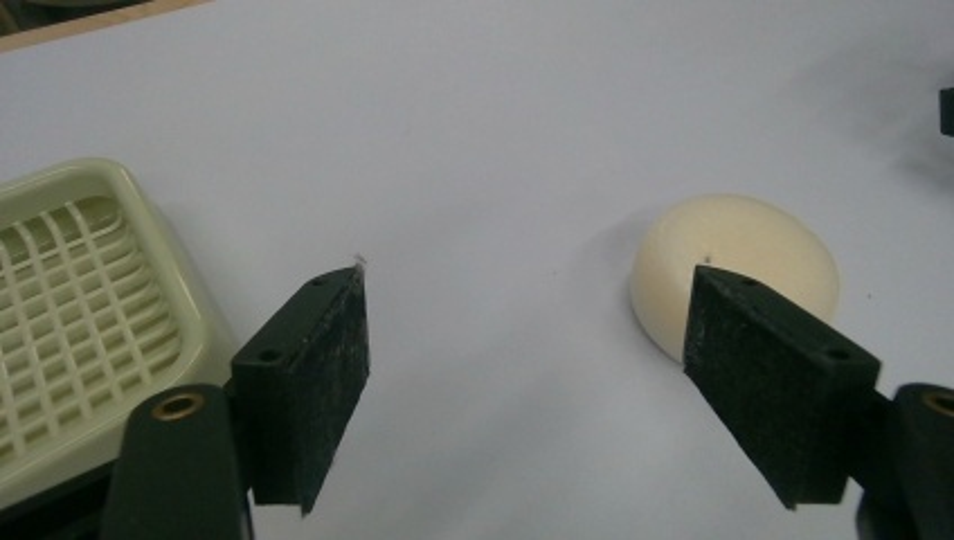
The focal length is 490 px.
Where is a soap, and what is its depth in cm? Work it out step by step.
Location: (723, 230)
Opposite edges: (631, 294), (820, 243)
Span in pixels = sqrt((820 - 631)**2 + (294 - 243)**2) = 196 px
Physical span ~ 6.6 cm
Depth = focal length * physical span / span in pixels = 490 * 6.6 / 196 = 16.5 cm
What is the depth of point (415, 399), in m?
0.168
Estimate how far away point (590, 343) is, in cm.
18.2
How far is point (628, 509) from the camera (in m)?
0.148
